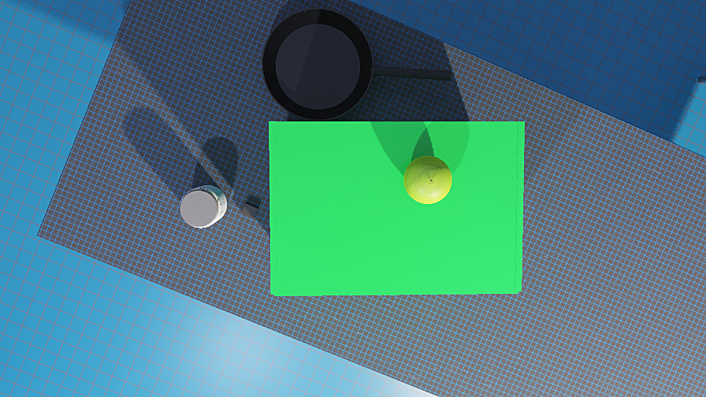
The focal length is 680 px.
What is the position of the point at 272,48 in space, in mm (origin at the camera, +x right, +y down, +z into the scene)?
(-174, -324, 1463)

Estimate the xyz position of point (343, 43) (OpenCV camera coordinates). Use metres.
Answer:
(-0.020, -0.340, 1.489)

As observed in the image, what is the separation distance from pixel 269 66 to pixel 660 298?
3.395 ft

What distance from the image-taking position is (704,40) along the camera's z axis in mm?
2371

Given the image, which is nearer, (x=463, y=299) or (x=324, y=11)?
(x=324, y=11)

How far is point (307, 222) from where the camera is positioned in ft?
3.675

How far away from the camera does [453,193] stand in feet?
3.697

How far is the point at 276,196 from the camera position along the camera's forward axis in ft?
3.656

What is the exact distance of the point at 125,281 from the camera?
2349mm

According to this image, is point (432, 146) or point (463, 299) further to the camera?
point (463, 299)

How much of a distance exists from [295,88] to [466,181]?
52.9 centimetres

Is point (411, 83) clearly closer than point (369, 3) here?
Yes

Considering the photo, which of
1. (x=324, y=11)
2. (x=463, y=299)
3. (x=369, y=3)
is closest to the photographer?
(x=324, y=11)

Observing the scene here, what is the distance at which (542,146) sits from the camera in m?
1.529

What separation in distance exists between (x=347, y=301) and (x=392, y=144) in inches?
21.07

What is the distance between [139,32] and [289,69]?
33.5 cm

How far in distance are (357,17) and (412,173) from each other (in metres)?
0.565

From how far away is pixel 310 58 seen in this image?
58.61 inches

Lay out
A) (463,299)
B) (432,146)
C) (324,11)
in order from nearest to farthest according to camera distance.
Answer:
(432,146) → (324,11) → (463,299)

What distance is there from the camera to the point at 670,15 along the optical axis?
2359mm

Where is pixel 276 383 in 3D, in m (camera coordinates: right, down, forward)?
(-0.269, 0.654, 2.398)

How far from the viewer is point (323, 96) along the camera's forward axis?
4.908 feet

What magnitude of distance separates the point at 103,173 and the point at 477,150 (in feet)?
2.757
